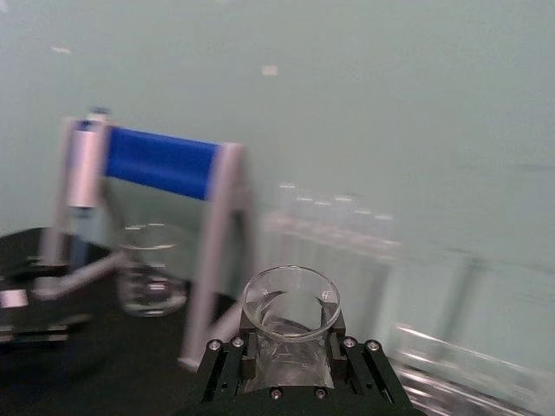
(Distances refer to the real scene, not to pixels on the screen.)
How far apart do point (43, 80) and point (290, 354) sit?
724mm

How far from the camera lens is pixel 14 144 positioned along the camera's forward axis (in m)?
0.730

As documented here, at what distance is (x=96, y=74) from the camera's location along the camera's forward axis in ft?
1.870

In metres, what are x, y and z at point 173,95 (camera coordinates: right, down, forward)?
(-0.153, -0.169, 0.512)

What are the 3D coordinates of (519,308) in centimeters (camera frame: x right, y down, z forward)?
(27.2, 11.3, 37.7)

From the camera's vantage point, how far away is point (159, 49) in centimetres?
49.9

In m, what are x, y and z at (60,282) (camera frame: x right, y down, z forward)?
(-0.341, 0.117, 0.536)

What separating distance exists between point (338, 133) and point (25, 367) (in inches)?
18.27

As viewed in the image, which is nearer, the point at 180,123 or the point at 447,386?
the point at 447,386

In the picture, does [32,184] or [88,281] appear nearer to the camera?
[88,281]

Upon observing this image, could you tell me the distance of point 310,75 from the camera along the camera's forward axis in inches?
16.25

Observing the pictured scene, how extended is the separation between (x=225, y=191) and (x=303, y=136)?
0.128m

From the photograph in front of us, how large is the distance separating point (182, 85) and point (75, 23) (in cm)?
23.9

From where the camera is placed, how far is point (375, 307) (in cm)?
45.7

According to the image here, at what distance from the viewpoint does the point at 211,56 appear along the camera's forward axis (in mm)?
466

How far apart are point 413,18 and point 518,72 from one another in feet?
0.375

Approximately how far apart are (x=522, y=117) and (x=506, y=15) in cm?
9.6

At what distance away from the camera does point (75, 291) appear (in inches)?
21.42

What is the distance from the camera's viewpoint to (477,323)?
402 millimetres

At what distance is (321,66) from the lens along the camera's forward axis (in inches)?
15.90

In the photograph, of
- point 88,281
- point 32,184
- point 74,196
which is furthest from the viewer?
point 32,184

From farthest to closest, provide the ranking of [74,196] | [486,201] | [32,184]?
[32,184], [74,196], [486,201]

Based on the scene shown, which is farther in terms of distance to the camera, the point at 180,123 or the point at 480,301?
the point at 180,123
